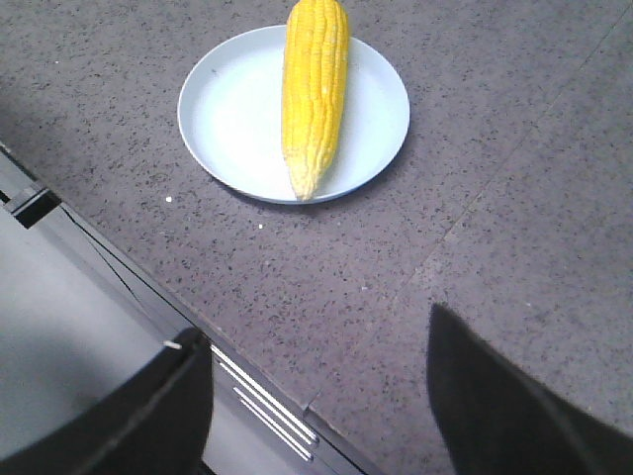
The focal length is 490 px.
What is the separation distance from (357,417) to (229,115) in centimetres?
24.9

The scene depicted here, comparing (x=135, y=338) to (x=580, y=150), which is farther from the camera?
(x=135, y=338)

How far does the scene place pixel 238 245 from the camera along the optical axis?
1.136 feet

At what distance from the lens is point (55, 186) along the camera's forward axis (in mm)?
364

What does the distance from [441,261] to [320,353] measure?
108 millimetres

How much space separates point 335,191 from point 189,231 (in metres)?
0.110

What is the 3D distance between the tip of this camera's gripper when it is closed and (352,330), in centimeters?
20.8

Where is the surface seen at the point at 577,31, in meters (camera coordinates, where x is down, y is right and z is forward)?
(-0.187, 0.253, 0.471)

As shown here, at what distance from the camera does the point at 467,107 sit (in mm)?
418

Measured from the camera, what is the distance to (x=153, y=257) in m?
0.340

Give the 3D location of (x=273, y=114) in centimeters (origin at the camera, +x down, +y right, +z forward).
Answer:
(-9.2, -3.3, 40.1)

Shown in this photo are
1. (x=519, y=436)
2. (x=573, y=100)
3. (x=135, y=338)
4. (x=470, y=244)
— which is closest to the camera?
(x=519, y=436)

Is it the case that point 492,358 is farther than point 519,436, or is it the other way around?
point 492,358

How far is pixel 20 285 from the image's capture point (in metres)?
1.165

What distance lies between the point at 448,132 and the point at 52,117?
32.2 centimetres

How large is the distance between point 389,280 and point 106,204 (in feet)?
0.696

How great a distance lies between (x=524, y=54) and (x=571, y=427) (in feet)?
1.488

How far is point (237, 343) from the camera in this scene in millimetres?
313

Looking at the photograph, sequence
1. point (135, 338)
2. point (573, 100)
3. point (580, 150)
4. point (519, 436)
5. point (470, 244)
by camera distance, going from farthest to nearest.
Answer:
1. point (135, 338)
2. point (573, 100)
3. point (580, 150)
4. point (470, 244)
5. point (519, 436)

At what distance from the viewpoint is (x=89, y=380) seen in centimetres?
106.4

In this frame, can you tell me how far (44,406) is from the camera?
103.5 cm

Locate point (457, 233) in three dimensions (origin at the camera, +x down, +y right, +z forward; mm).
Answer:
(5, 106, 357)

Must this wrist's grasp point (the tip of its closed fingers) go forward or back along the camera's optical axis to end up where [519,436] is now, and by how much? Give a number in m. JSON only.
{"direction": "back", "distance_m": 0.045}

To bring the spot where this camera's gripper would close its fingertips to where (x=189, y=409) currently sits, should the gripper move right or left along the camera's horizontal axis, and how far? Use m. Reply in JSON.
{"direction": "left", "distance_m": 0.028}

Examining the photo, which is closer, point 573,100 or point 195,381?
point 195,381

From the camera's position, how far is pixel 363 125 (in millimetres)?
398

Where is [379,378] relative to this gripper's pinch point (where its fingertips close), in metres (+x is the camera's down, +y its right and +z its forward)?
(0.063, 0.038, 0.189)
